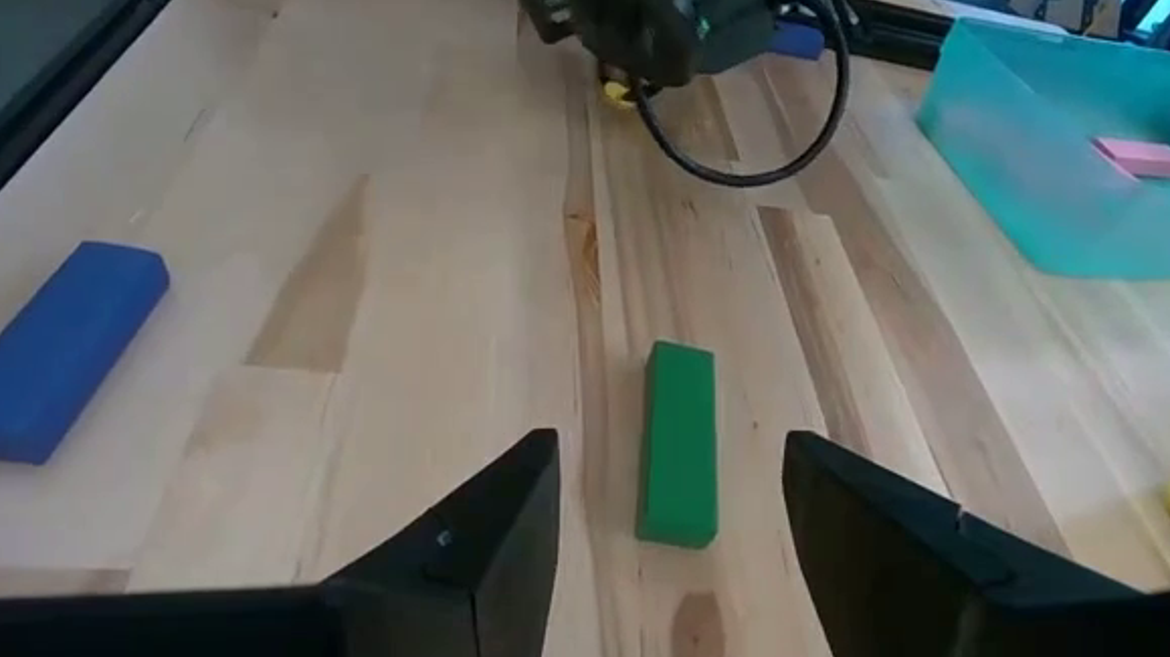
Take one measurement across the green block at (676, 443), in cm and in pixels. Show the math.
Real size ~ 2.5 cm
Edges: (643, 442), (716, 446)
Apparent size = sqrt((716 - 643)**2 + (446 - 442)**2) = 73 px
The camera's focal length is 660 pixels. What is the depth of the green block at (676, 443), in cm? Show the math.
Distance = focal length * real size / apparent size = 660 * 2.5 / 73 = 22.6 cm
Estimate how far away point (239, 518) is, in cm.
18.5
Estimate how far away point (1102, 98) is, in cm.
51.4
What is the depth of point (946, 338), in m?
0.313
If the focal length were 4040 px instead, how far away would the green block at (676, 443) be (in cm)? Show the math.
Distance = focal length * real size / apparent size = 4040 * 2.5 / 73 = 138.4 cm
